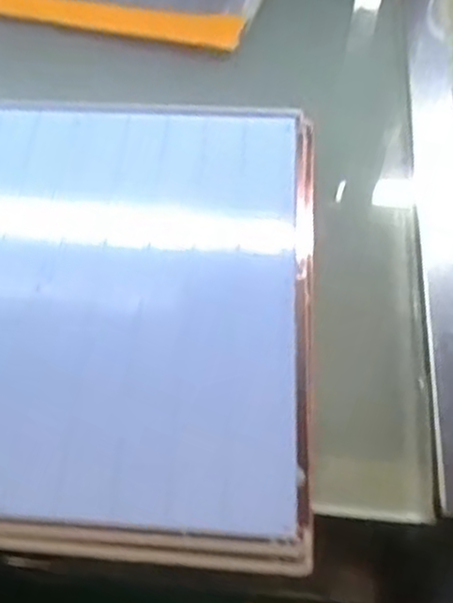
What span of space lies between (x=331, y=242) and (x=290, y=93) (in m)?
0.192

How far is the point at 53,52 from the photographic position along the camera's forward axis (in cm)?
63.6

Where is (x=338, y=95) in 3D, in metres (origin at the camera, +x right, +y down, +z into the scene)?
(0.107, -0.196, 0.825)

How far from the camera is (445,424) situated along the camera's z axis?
0.375 m

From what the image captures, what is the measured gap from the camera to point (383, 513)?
34.4 cm

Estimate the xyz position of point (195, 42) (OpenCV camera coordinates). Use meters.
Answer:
(-0.026, -0.185, 0.607)

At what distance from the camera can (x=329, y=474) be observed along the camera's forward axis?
0.353 metres

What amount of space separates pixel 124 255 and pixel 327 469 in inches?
23.21

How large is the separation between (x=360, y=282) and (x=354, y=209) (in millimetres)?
87

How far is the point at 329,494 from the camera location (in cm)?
34.7

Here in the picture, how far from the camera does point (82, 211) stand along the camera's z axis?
0.800 meters

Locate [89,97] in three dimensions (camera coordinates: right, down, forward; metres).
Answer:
(-0.118, -0.166, 0.668)

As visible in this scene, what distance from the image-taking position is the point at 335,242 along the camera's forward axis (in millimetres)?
946

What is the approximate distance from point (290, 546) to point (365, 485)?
0.052 meters

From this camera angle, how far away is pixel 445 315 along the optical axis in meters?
0.430

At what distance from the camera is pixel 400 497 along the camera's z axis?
0.348 m
